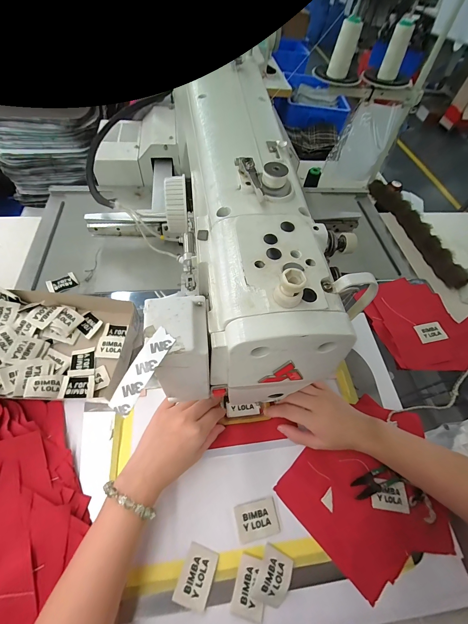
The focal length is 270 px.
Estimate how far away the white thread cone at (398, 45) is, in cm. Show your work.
Endpoints: (408, 16), (384, 82)
True size ≈ 16.6 cm
Size in the image = √((408 − 384)² + (82 − 16)²) = 70 px
Distance from the camera = focal length × true size / size in the image = 270 × 16.6 / 70 = 64.0 cm
